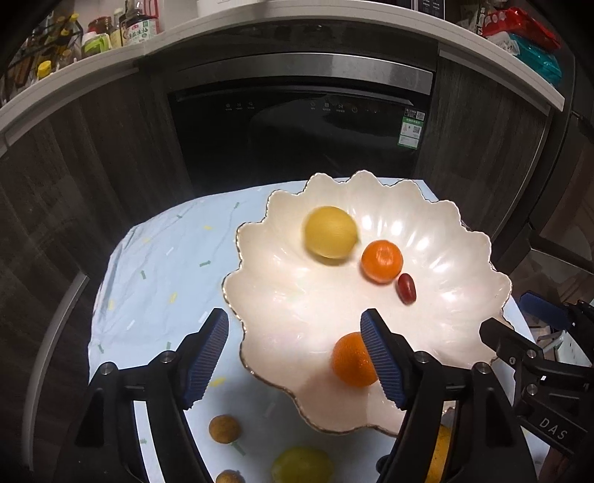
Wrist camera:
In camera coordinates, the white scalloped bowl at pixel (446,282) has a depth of 22.5 cm.
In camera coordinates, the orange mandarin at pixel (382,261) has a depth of 22.0 cm.
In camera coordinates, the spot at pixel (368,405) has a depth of 14.2 cm.
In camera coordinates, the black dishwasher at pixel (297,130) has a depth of 42.8 cm.
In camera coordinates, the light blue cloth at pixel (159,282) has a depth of 24.3 cm.
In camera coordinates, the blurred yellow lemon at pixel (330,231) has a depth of 23.2 cm.
